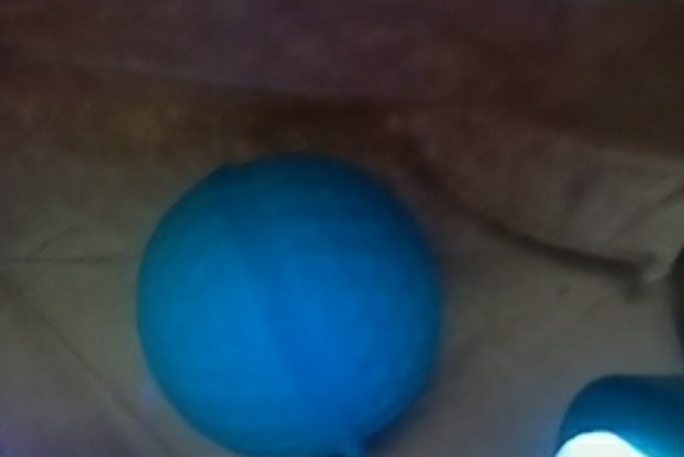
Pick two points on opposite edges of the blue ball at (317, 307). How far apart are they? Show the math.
True span ≈ 3.8 cm
Opposite edges: (139, 307), (440, 307)
Span in the image = 440 - 139 = 301 px
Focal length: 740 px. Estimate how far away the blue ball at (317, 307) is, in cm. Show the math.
Depth = focal length · true span / span in the image = 740 · 3.8 / 301 = 9.3 cm
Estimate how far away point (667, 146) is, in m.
0.10
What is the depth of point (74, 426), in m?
0.11
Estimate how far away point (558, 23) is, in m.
0.08
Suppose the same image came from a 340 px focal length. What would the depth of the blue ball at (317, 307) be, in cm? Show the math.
Depth = focal length · true span / span in the image = 340 · 3.8 / 301 = 4.3 cm
